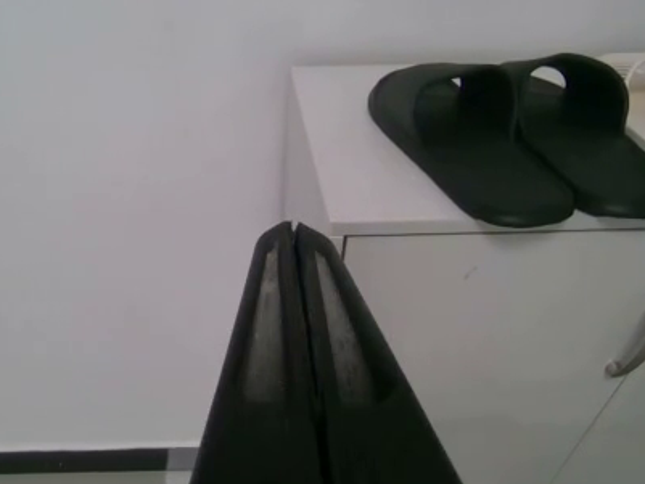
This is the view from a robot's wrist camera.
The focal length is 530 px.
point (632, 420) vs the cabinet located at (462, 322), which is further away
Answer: Point (632, 420)
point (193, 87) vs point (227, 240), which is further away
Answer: Point (227, 240)
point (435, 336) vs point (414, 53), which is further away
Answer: Point (414, 53)
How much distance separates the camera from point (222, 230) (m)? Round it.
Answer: 0.58 m
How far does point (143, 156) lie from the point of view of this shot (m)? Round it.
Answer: 0.52 m
